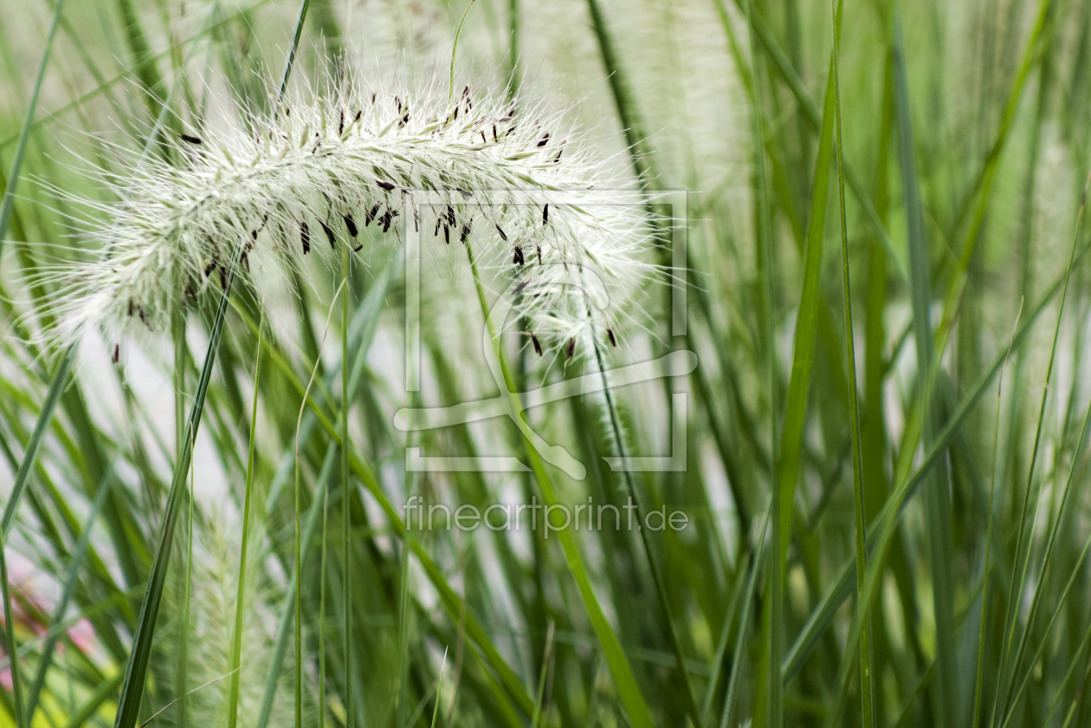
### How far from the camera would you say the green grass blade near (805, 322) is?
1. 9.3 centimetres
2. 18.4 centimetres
2. 18.4 centimetres

